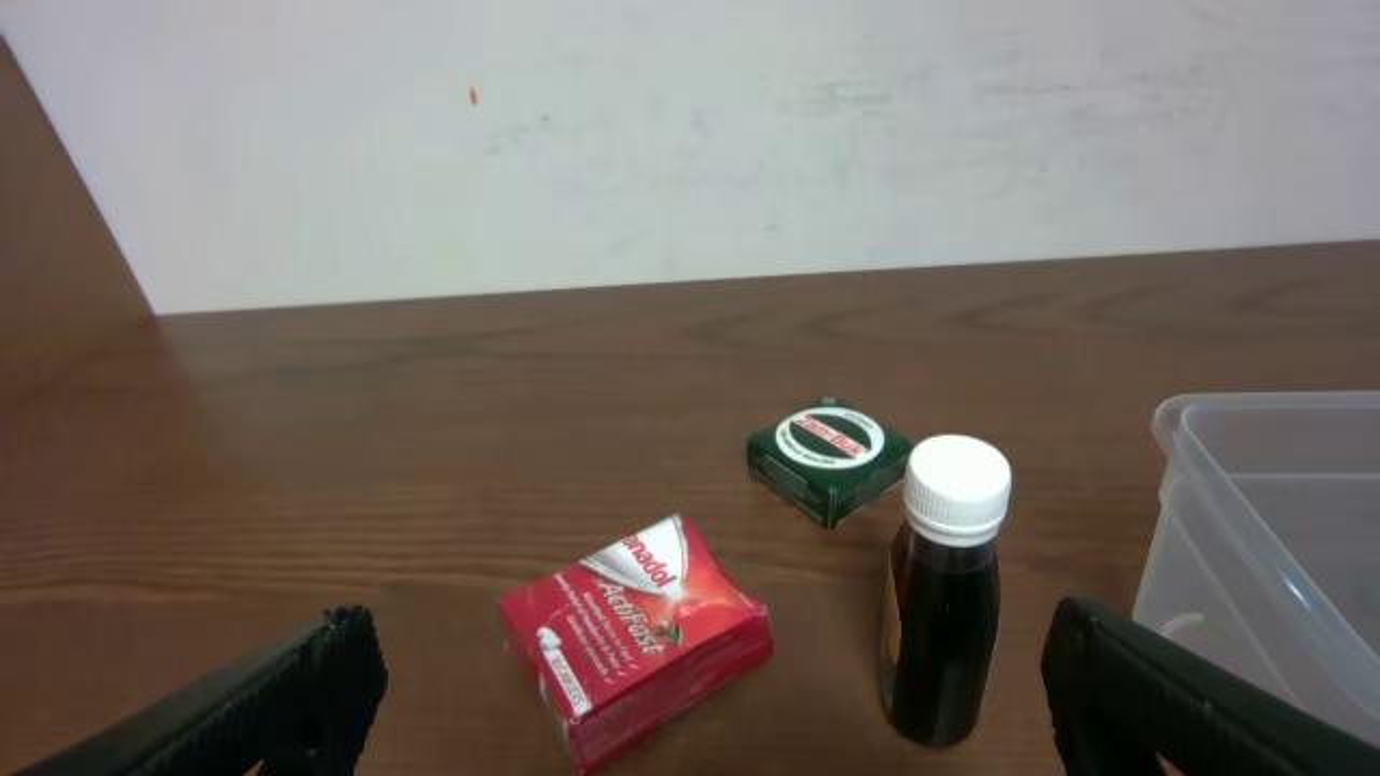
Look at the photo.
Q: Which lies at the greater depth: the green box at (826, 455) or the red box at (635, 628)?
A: green box
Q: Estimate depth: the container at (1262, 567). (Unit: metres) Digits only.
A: 0.203
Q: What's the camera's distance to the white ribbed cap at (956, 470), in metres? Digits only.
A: 0.207
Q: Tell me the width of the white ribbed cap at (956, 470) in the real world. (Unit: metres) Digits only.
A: 0.029
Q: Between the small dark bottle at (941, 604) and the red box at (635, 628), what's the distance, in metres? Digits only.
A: 0.111
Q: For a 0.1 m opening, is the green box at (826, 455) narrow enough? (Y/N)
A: Y
